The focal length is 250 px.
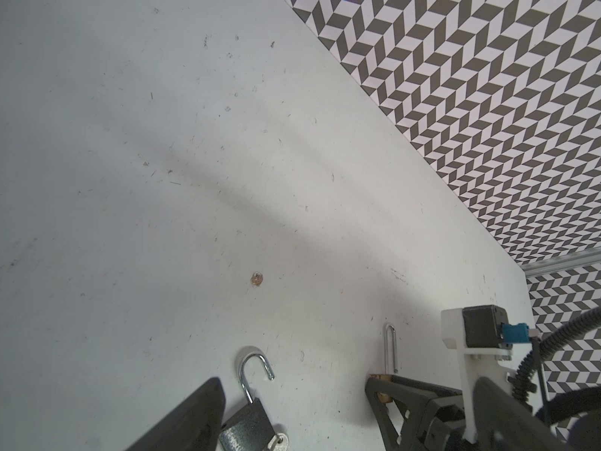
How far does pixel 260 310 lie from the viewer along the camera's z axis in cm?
21.6

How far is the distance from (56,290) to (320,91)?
1.126ft

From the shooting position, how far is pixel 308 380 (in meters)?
0.215

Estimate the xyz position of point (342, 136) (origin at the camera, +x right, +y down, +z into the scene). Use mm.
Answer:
(65, -118, 368)

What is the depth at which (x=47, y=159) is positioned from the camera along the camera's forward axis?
0.612ft

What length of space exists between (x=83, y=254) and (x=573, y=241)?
918mm

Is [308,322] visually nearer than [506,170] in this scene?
Yes

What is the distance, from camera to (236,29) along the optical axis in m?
0.322

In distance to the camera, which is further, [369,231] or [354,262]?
[369,231]

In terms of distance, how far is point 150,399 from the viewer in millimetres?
163

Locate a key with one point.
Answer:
[279, 442]

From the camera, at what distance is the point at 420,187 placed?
0.446 m

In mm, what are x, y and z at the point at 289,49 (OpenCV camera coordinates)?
(-9, -221, 369)

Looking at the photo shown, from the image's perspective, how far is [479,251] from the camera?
514 mm

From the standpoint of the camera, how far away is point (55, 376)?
0.151m

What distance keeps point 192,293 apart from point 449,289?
39.3 centimetres

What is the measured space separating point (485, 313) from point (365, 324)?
0.415 ft

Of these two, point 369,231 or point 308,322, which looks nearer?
point 308,322
